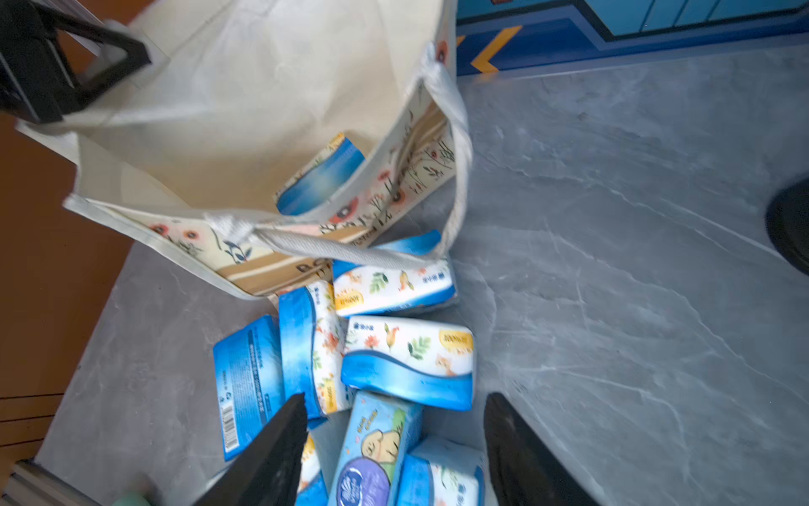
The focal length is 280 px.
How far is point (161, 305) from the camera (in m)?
0.525
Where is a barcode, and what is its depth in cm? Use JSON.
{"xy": [229, 420], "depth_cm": 32.9}
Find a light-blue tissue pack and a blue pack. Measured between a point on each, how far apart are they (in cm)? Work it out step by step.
Light-blue tissue pack: pixel (383, 433), depth ≈ 25.0 cm
Blue pack: pixel (248, 352), depth ≈ 35.3 cm
Gap across the image ≈ 17.5 cm
Depth gap = 35.3 - 25.0 = 10.3 cm
Straight-line distance = √(gap across the image² + depth gap²) = √(17.5² + 10.3²) = 20.3 cm
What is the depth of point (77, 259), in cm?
55.9
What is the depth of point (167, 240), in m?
0.240
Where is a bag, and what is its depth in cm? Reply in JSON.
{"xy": [268, 76], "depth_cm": 33.4}
